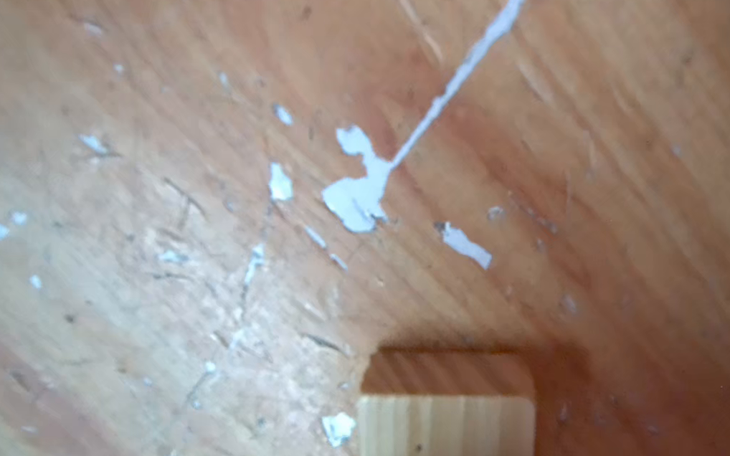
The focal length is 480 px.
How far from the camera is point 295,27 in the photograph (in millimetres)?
86

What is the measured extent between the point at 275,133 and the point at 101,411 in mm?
67

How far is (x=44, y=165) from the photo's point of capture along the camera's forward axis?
0.329 ft

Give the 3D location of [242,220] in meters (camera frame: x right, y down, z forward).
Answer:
(-0.022, -0.001, 0.095)

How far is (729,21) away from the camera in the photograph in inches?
2.80

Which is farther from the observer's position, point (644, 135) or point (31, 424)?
point (31, 424)

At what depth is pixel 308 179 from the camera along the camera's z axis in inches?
3.60

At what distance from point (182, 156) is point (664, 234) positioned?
8.9cm

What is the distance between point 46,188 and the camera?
3.98 inches

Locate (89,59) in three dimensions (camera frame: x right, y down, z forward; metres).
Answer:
(-0.047, -0.027, 0.095)

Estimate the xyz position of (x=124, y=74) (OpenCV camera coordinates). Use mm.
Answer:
(-41, -25, 94)

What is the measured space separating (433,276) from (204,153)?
4.7cm

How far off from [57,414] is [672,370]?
126mm

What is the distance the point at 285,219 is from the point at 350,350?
1.06 inches

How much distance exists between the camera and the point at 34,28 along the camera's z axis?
9.5cm

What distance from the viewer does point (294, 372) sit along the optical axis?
10.0 cm

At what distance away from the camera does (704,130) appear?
0.247 ft

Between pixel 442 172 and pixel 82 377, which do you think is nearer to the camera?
pixel 442 172

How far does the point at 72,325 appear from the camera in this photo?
0.11 m

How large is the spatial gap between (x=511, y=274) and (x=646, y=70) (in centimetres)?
4.1
